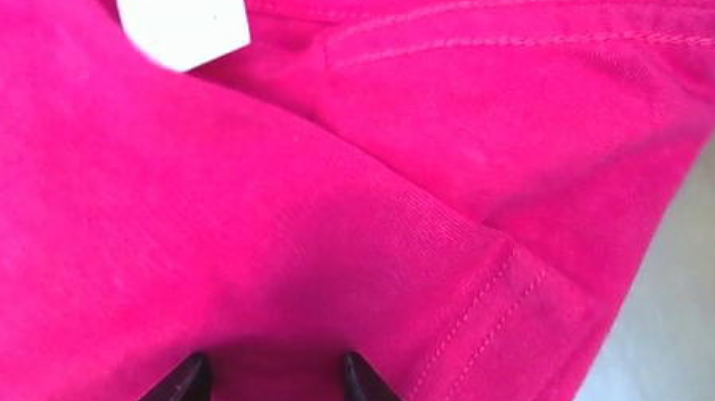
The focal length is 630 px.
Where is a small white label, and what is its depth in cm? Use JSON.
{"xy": [182, 15], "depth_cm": 13.4}
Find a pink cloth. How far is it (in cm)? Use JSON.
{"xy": [425, 182], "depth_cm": 13.3}
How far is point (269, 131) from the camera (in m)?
0.134
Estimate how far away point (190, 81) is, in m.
0.136
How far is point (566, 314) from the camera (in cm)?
13.5
